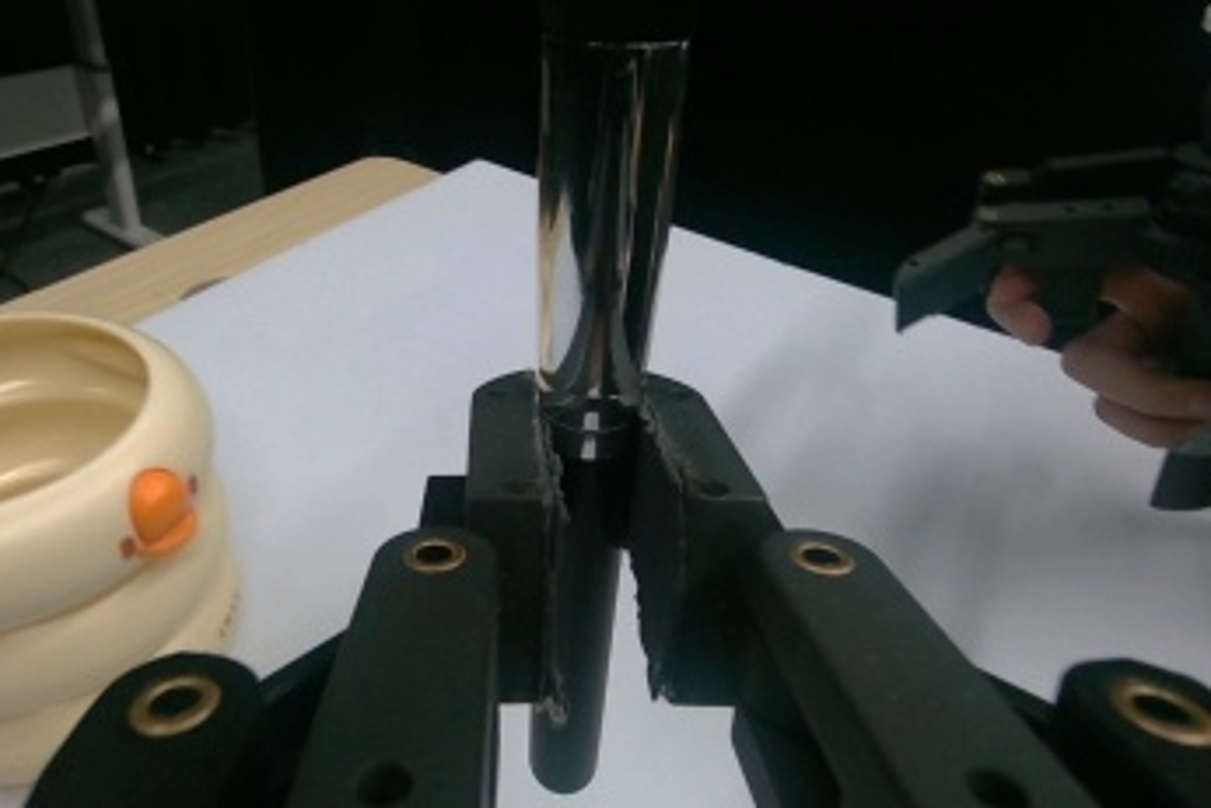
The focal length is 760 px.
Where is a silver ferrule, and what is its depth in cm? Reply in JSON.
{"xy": [614, 82], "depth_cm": 7.4}
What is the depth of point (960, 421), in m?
0.39
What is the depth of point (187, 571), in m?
0.21
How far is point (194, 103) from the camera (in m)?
2.09
